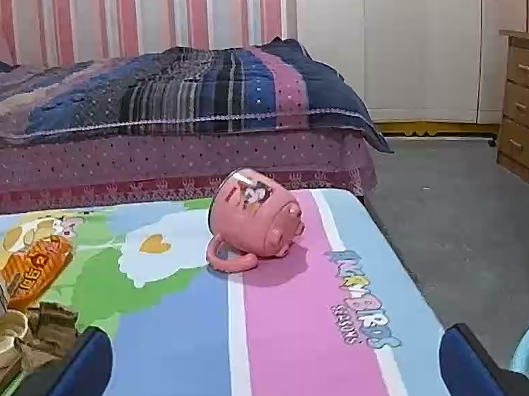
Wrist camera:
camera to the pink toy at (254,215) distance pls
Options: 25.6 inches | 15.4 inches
15.4 inches

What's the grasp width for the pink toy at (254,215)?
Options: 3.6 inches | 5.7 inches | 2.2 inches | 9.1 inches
3.6 inches

